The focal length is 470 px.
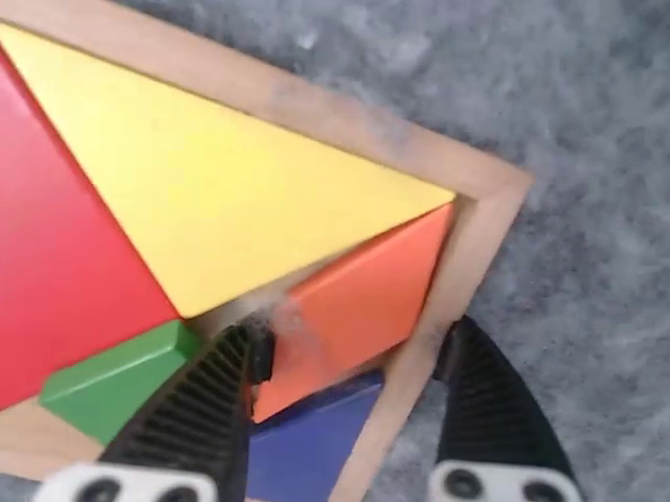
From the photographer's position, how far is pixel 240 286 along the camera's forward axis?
0.115 m

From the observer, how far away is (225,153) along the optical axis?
101mm

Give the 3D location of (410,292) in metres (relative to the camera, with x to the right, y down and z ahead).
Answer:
(0.017, 0.010, 0.120)

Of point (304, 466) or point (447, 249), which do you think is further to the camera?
point (304, 466)

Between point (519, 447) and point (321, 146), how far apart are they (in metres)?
0.070

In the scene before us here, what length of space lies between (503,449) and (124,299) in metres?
0.089

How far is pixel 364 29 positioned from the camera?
0.097 m

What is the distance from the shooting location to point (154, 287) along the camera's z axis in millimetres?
113

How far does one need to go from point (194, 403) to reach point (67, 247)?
47mm

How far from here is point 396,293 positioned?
0.120 metres

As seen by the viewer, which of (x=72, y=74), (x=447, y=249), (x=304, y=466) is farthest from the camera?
(x=304, y=466)

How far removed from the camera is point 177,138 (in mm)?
100

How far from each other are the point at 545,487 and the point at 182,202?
8.8cm

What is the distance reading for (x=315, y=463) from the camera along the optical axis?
0.141 meters

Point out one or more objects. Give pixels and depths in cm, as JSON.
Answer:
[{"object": "red triangle", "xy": [52, 260], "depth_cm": 10.8}, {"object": "yellow triangle", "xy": [220, 178], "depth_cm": 10.4}]

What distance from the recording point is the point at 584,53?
10.1 cm

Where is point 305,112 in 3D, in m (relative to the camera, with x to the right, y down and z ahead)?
(-0.008, -0.029, 0.098)

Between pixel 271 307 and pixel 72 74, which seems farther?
pixel 271 307
